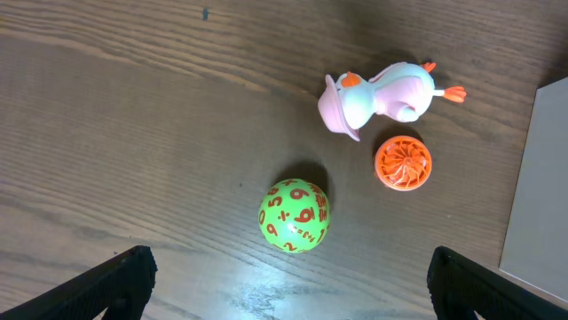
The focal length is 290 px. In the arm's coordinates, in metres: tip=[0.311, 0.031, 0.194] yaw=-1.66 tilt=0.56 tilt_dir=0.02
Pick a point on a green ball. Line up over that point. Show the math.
Green ball: at (295, 214)
Going straight down, the gripper lands at: (296, 218)
Gap right in the image ≈ 0.000 m
Gap up in the image ≈ 0.003 m
Image right, in the arm's axes = (cos(yaw), sin(yaw)) = (cos(-1.66), sin(-1.66)) = (-0.089, -0.996)
Image up, in the arm's axes = (-sin(yaw), cos(yaw)) = (0.996, -0.089)
Move = gap right × image right + gap up × image up = 0.000 × (-0.089, -0.996) + 0.003 × (0.996, -0.089) = (0.003, 0.000) m
New position = tip + move = (0.311, 0.031) + (0.003, 0.000) = (0.314, 0.031) m
Length of the move = √(0.003² + 0.000²) = 0.003 m
Already lined up (within 0.02 m)? 0.003 < 0.02, so yes
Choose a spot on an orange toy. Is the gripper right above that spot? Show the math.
Orange toy: at (403, 158)
Going straight down, the gripper lands at: (296, 218)
Gap right in the image ≈ 0.100 m
Gap up in the image ≈ 0.052 m
Image right, in the arm's axes = (cos(yaw), sin(yaw)) = (cos(-1.66), sin(-1.66)) = (-0.089, -0.996)
Image up, in the arm's axes = (-sin(yaw), cos(yaw)) = (0.996, -0.089)
Move = gap right × image right + gap up × image up = 0.100 × (-0.089, -0.996) + 0.052 × (0.996, -0.089) = (0.043, -0.104) m
New position = tip + move = (0.311, 0.031) + (0.043, -0.104) = (0.354, -0.073) m
Length of the move = √(0.043² + (-0.104)²) = 0.113 m
Lined up (within 0.02 m)? 0.113 ≥ 0.02, so no
